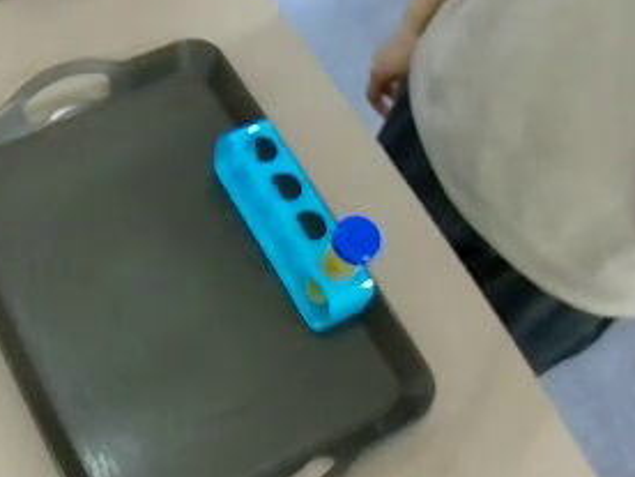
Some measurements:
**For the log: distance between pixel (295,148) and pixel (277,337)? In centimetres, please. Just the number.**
18.2

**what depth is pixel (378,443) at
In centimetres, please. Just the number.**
61.0

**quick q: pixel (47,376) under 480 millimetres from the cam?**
No.

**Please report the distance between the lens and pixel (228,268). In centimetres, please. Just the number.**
67.2

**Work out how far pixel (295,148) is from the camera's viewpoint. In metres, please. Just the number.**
0.744

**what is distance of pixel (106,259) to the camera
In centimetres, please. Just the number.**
65.2

